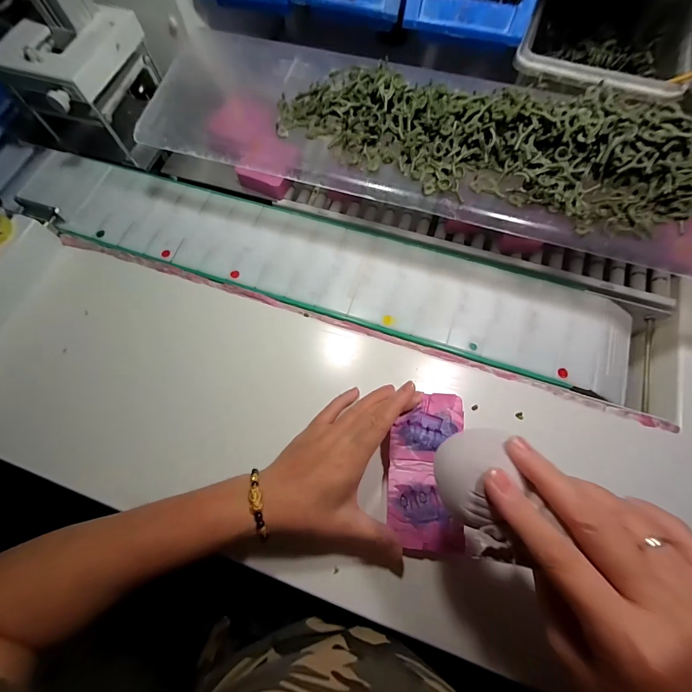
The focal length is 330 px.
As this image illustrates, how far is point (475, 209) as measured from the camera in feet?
1.027

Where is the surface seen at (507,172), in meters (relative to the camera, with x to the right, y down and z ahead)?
(0.149, -0.160, 0.309)

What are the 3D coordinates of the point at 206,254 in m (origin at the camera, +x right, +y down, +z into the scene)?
(-0.173, -0.113, 0.406)

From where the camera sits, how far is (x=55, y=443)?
0.380 meters

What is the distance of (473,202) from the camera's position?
314 mm

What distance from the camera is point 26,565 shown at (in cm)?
22.4

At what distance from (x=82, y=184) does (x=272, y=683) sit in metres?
0.595

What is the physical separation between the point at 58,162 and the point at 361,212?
0.435 metres

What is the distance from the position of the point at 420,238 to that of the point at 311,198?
0.513ft

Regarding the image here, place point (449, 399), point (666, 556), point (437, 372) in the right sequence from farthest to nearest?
point (437, 372) > point (449, 399) > point (666, 556)

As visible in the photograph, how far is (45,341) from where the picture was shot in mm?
351

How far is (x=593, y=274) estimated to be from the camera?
1.304 ft

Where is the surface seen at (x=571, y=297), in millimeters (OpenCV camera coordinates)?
(252, -54, 373)

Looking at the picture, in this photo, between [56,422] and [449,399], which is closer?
[449,399]

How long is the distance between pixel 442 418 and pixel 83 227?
1.628ft

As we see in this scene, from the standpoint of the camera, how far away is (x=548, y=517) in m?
0.182

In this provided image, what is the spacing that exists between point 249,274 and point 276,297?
0.152 ft

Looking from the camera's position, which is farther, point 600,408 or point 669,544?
point 600,408

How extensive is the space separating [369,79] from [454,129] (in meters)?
0.098

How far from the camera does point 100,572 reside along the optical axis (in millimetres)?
231

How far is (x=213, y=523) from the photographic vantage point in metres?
0.252

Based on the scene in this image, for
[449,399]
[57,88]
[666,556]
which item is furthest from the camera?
[57,88]

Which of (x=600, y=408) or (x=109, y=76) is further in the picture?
(x=109, y=76)
